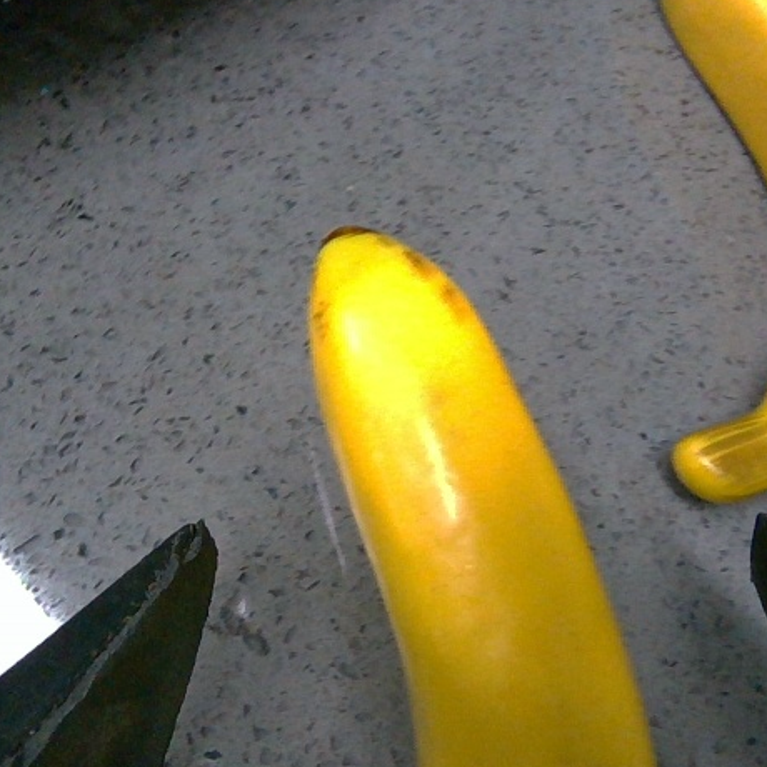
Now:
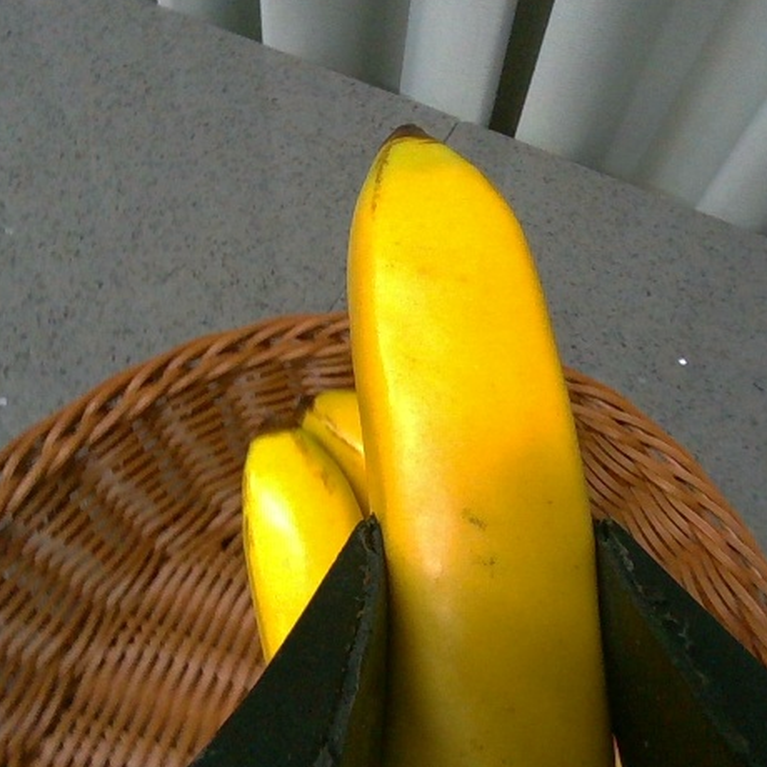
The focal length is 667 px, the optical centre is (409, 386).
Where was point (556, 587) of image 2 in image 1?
moved
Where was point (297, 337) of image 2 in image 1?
out of view
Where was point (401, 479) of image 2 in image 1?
moved
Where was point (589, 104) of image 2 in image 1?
out of view
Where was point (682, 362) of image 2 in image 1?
out of view
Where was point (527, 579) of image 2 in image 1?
moved
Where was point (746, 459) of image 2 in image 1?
out of view
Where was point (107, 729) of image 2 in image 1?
out of view
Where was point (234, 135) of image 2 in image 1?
out of view
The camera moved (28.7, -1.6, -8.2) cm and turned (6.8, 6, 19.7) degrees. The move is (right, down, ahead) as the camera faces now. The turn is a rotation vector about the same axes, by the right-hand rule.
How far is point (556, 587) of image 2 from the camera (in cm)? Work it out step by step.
Same point in image 1: it moved, so can't triangulate
Estimated depth ≈ 8.4 cm
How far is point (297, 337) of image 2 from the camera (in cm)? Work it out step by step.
Same point in image 1: out of view, so can't triangulate
Estimated depth ≈ 22.8 cm
